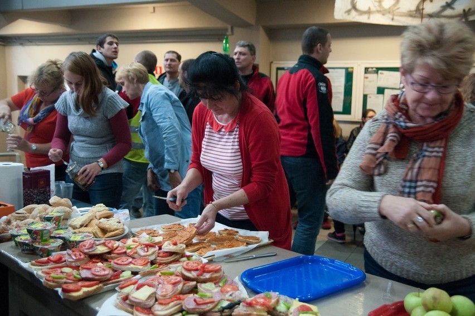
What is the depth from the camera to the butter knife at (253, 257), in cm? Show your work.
Edge pixels: (223, 260), (277, 254)
Actual size across the view ≈ 19.2 cm
Size in the image = √((277 - 223)² + (260 - 254)²) = 54 px
Focal length ≈ 430 px
Depth = focal length × actual size / size in the image = 430 × 19.2 / 54 = 152.9 cm
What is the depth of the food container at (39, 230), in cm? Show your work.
Edge pixels: (26, 228), (54, 228)
Actual size across the view ≈ 9.9 cm
Size in the image = 54 - 26 = 28 px
Depth = focal length × actual size / size in the image = 430 × 9.9 / 28 = 152.0 cm
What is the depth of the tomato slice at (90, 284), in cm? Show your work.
Edge pixels: (77, 283), (100, 283)
Actual size across the view ≈ 6.6 cm
Size in the image = 100 - 77 = 23 px
Depth = focal length × actual size / size in the image = 430 × 6.6 / 23 = 123.4 cm
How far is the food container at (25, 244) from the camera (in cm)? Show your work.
Edge pixels: (15, 243), (33, 244)
Actual size across the view ≈ 6.4 cm
Size in the image = √((33 - 15)² + (244 - 243)²) = 18 px
Depth = focal length × actual size / size in the image = 430 × 6.4 / 18 = 152.9 cm
